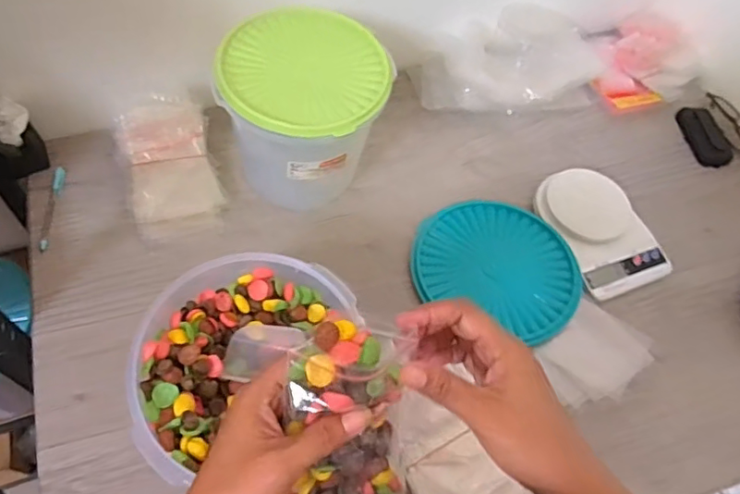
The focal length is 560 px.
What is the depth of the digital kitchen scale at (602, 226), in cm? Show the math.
Endpoints: (560, 171), (637, 287)
True size ≈ 19.0 cm
Size in the image = √((637 − 560)² + (287 − 171)²) = 139 px
Depth = focal length × true size / size in the image = 560 × 19.0 / 139 = 76.5 cm
